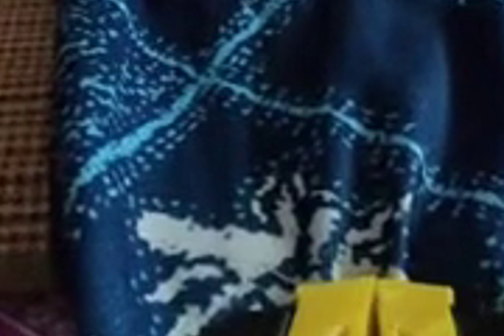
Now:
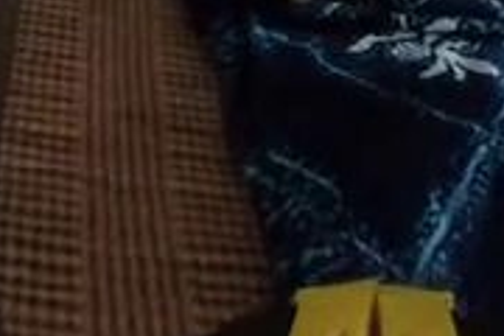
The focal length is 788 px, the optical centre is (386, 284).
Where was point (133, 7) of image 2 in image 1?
out of view
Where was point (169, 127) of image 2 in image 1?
[4, 7]
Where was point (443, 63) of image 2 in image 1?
out of view
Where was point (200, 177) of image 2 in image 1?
[21, 37]
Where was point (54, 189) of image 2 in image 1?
out of view
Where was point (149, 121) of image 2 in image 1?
out of view
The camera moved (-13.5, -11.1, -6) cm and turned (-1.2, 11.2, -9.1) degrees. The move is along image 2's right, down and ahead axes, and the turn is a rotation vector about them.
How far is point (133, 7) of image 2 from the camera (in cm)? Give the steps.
Match in image 1: out of view, so can't triangulate
Depth ≈ 44.6 cm
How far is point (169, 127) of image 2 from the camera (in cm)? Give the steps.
Match in image 1: (4, 7)
Lens distortion: too large to triangulate
Depth ≈ 38.9 cm
